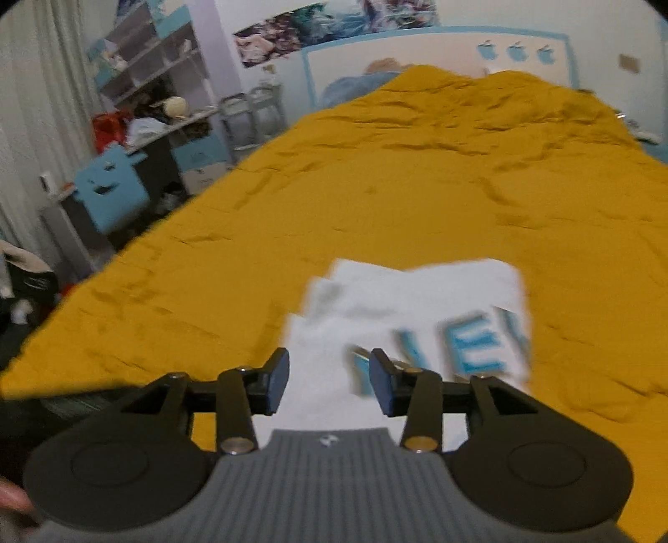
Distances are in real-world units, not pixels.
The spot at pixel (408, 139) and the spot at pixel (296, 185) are 442 millimeters apart.
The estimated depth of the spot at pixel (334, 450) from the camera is 56 millimeters.
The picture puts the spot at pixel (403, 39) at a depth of 1431 millimeters.
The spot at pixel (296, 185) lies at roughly 793 millimeters from the camera.
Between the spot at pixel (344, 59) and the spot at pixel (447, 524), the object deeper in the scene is the spot at pixel (344, 59).
